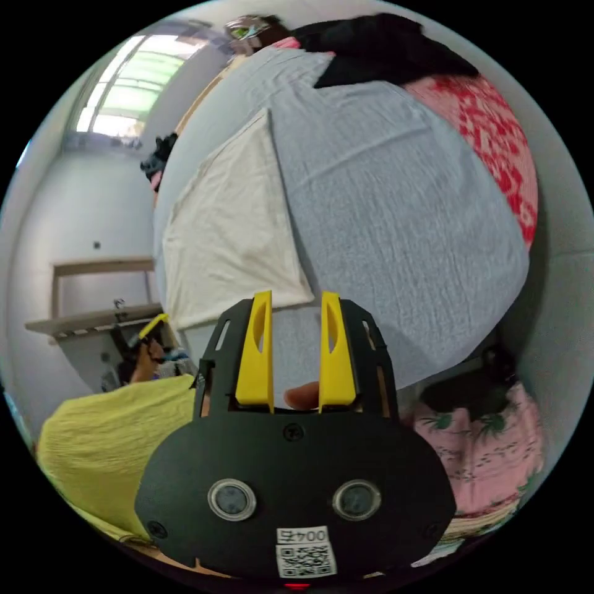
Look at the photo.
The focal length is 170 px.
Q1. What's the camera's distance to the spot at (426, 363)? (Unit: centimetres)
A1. About 22.5 cm

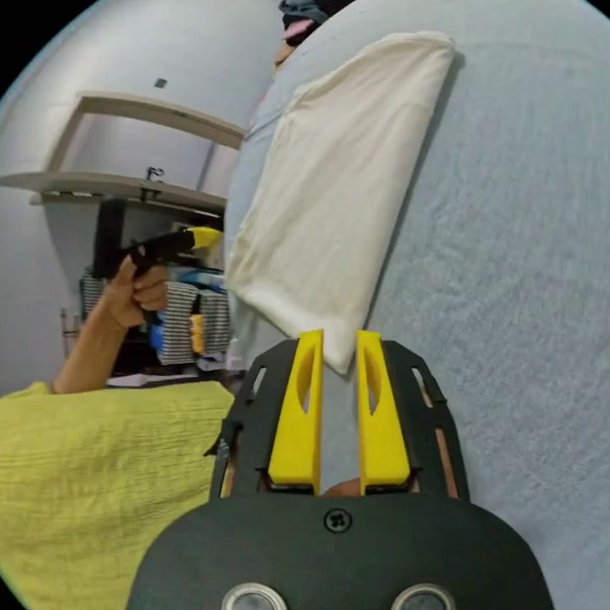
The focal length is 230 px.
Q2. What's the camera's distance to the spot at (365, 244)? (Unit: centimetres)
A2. About 28.0 cm

